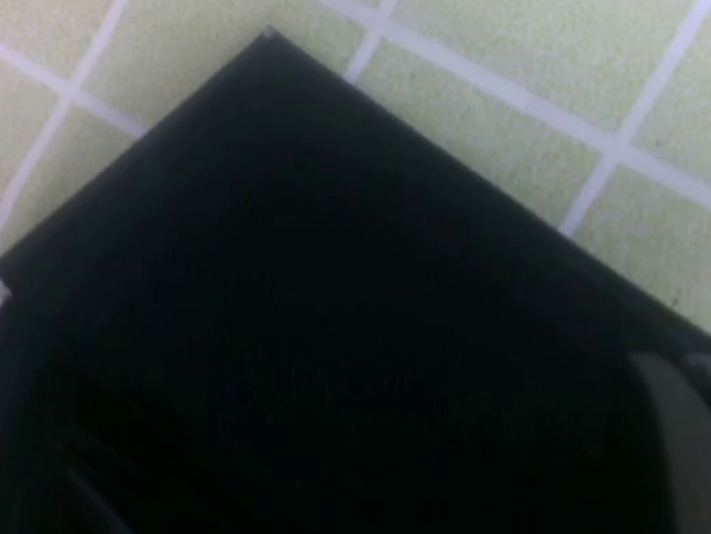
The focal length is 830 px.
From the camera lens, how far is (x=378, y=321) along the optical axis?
0.458ft

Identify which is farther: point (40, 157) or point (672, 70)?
point (40, 157)

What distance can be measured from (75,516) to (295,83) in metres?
0.085

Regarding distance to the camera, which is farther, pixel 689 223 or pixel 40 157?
pixel 40 157

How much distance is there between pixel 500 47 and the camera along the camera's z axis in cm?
14.6

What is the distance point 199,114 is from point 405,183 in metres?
0.040

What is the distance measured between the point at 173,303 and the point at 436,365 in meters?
0.046

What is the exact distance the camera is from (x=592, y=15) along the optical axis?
14.2 centimetres

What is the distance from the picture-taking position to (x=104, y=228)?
14.7 centimetres

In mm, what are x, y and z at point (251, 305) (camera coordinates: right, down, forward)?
(-18, 7, 142)

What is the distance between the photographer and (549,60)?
5.67 inches

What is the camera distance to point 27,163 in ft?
0.552

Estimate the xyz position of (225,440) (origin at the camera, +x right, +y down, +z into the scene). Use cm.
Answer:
(-2.2, 2.9, 14.0)

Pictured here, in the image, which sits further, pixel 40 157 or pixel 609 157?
pixel 40 157

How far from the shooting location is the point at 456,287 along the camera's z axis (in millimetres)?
140

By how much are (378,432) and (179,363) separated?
36 millimetres

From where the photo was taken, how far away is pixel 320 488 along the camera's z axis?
13.8cm
